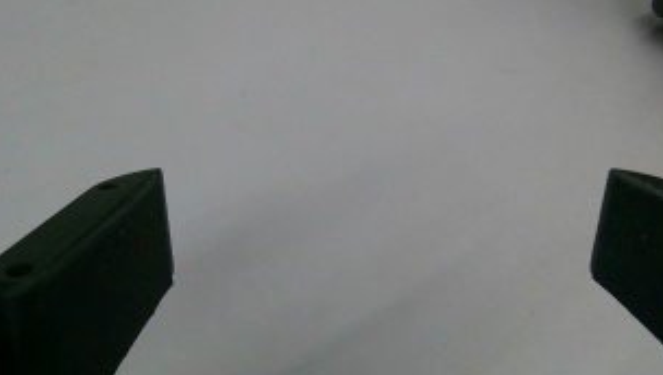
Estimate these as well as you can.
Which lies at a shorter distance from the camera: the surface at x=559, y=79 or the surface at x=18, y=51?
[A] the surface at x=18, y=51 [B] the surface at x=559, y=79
[A] the surface at x=18, y=51
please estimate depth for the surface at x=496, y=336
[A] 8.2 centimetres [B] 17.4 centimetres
[B] 17.4 centimetres
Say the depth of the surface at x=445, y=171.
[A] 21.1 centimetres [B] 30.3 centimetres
[A] 21.1 centimetres
